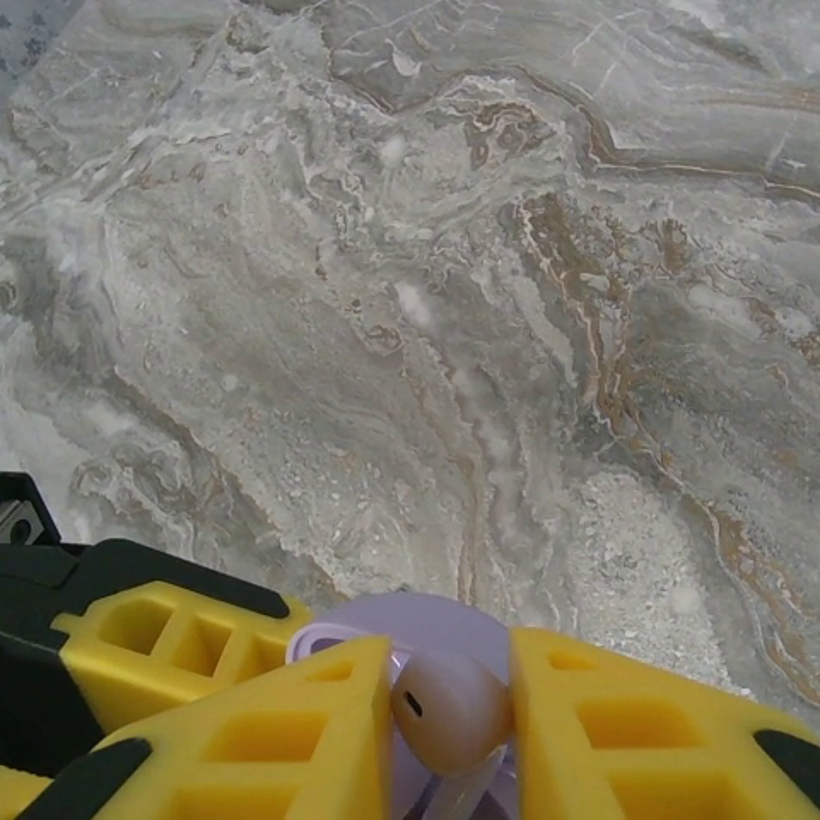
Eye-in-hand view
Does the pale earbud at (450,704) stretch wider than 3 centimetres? no
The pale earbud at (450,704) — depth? approximately 0.09 metres
